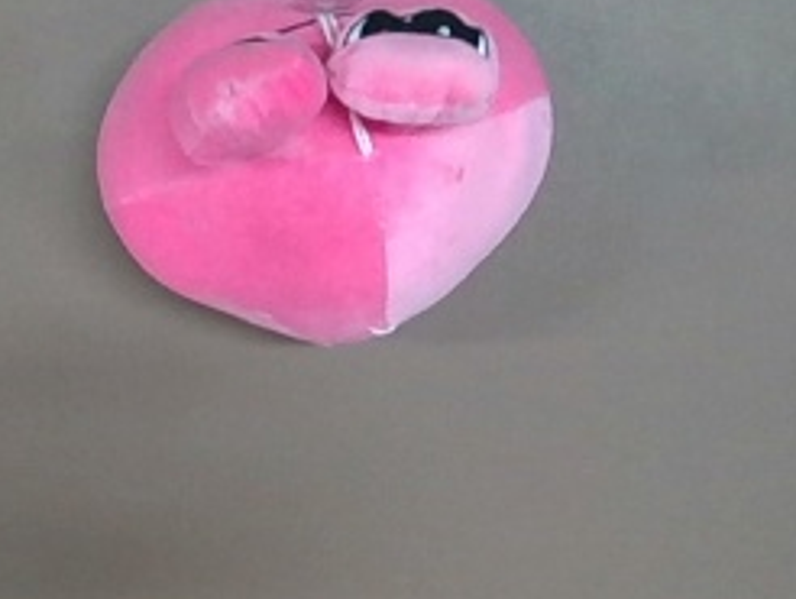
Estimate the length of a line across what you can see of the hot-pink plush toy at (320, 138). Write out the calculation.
Real size ≈ 14.7 cm
Opposite edges: (193, 10), (460, 278)
Apparent size = sqrt((460 - 193)^2 + (278 - 10)^2) = 378 px
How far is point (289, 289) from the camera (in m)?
0.486
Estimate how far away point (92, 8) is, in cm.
57.6
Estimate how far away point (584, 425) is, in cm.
60.9
